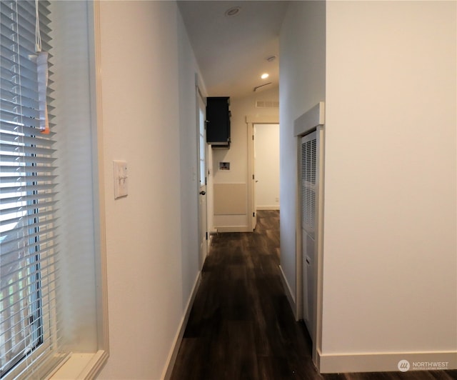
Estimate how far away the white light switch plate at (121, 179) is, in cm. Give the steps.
Endpoints: (120, 160), (121, 198)
Real size: about 13.8 cm
Apparent size = sqrt((121 - 120)^2 + (198 - 160)^2) = 38 px
Focal length: about 250 px
Depth = focal length * real size / apparent size = 250 * 13.8 / 38 = 90.8 cm
